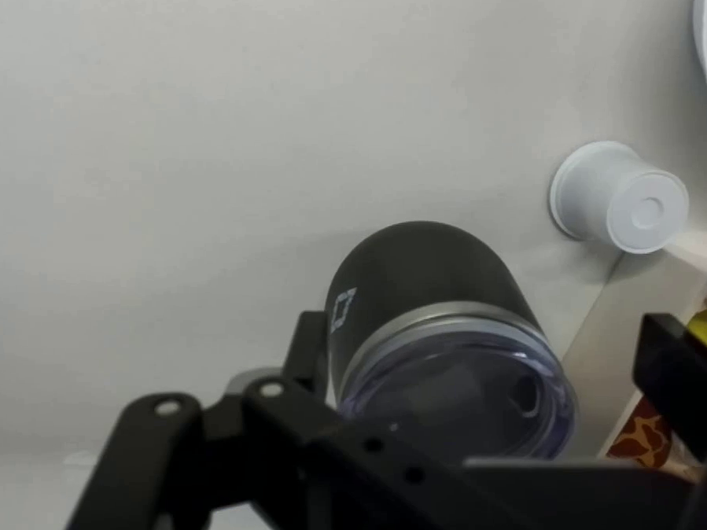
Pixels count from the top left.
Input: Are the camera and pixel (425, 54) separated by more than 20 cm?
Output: yes
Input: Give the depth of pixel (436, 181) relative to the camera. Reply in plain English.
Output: About 28.1 cm from the camera.
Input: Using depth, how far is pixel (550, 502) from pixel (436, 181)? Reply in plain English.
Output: Straight line: 21.0 cm.
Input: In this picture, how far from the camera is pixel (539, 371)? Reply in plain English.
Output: That's 18.4 cm.
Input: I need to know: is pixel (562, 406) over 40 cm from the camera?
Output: no
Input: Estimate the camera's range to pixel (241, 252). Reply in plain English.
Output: 28.9 cm.
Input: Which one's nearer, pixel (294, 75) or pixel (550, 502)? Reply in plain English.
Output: Pretty sure it's pixel (550, 502).
